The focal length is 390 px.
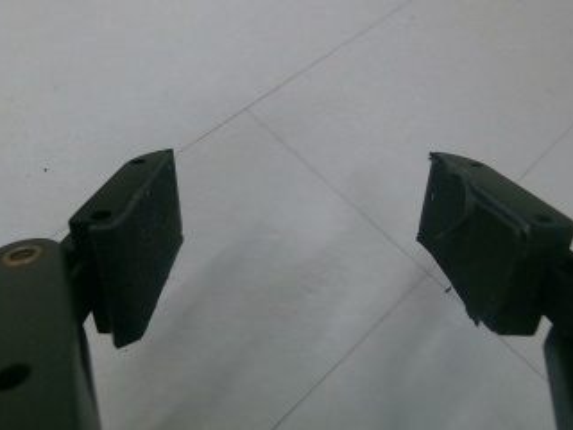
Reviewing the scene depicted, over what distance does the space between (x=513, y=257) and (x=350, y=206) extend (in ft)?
0.231

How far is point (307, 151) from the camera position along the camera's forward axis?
0.502 ft

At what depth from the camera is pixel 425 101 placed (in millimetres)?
165

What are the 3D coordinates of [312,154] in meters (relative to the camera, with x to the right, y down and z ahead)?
(0.010, -0.023, 0.153)

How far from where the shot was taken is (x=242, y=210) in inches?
5.53

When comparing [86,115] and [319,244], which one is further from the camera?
[86,115]

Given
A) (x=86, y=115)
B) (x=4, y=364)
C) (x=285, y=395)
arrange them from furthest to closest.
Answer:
(x=86, y=115) → (x=285, y=395) → (x=4, y=364)

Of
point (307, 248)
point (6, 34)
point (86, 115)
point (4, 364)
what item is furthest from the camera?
point (6, 34)

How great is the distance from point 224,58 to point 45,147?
0.084 metres

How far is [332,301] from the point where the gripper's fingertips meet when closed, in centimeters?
4.0

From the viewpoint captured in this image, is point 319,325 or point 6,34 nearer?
point 319,325

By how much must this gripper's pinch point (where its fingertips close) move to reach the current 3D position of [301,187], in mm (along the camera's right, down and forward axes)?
(4, -6, 38)

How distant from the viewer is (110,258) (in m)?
0.076

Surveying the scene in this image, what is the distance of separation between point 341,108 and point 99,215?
11.4 centimetres

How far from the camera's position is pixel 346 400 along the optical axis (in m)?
0.113

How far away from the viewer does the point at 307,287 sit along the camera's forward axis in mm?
128

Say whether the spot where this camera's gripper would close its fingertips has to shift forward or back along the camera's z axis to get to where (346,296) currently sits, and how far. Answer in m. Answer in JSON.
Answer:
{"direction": "forward", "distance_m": 0.020}

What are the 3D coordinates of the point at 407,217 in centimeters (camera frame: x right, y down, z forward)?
(4.3, 0.1, 14.1)

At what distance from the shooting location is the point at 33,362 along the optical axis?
0.052 metres

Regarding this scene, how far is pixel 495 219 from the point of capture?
0.265 ft

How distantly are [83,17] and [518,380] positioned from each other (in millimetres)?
232

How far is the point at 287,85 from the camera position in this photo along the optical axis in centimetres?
16.9

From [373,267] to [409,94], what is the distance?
0.265 ft

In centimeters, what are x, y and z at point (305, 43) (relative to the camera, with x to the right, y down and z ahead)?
(0.9, -7.9, 18.0)

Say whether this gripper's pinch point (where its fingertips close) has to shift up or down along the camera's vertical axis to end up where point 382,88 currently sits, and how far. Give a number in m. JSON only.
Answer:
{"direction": "up", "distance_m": 0.050}

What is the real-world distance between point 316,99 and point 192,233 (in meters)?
0.078

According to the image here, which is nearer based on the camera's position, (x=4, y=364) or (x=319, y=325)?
(x=4, y=364)
